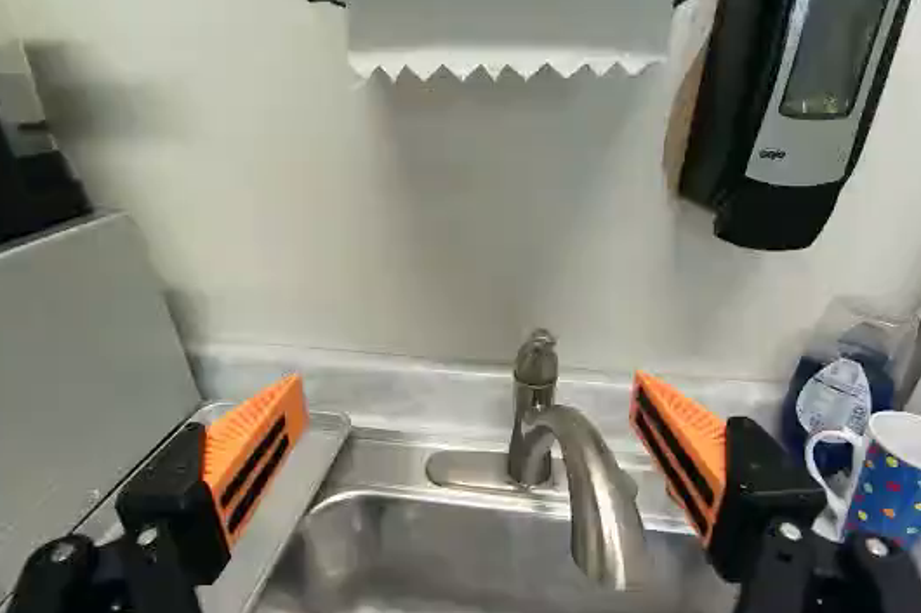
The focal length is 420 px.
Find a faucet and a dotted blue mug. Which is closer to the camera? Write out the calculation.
Faucet: at (609, 533), depth: about 26.6 cm
Dotted blue mug: at (913, 464), depth: about 36.2 cm
Depths: 26.6 < 36.2
Answer: faucet
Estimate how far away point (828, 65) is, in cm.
30.9
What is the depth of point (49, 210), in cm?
41.9
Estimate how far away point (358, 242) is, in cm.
53.7
